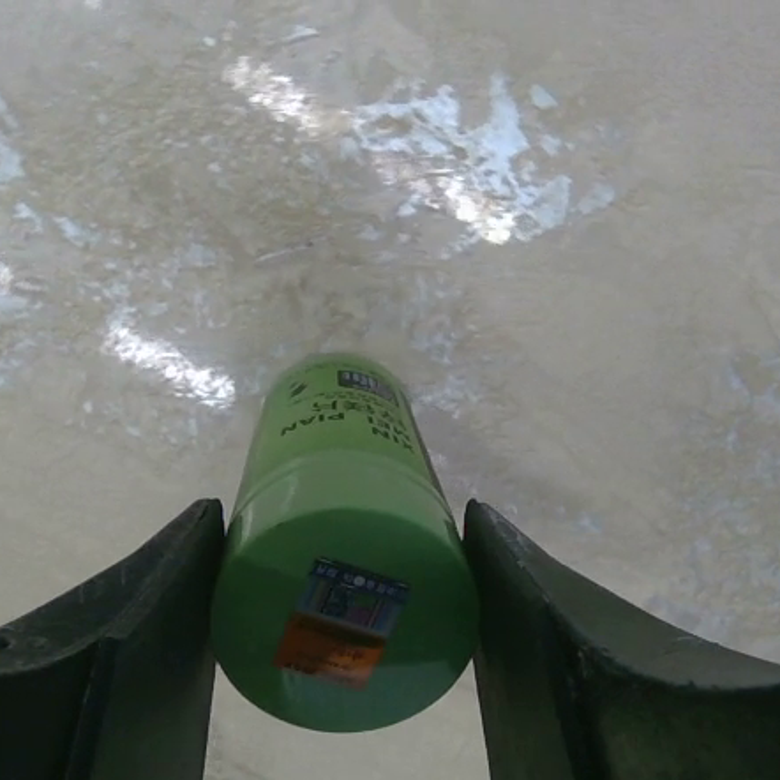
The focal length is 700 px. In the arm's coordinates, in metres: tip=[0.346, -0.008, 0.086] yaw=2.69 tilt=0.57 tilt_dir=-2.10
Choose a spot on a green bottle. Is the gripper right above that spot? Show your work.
Green bottle: pixel (346, 599)
Going straight down, the gripper lands at: (348, 517)
Error right in the image: about -0.002 m
Error up in the image: about -0.001 m
Image right, in the arm's axes = (cos(yaw), sin(yaw)) = (cos(2.69), sin(2.69)) = (-0.900, 0.436)
Image up, in the arm's axes = (-sin(yaw), cos(yaw)) = (-0.436, -0.900)
Move = error right * image right + error up * image up = -0.002 * (-0.900, 0.436) + (-0.001) * (-0.436, -0.900) = (0.002, 0.000) m
Target = tip + move = (0.346, -0.008) + (0.002, 0.000) = (0.348, -0.008) m
Length of the move = sqrt(0.002^2 + 0.000^2) = 0.002 m
Lined up (within 0.02 m)? 0.002 < 0.02, so yes
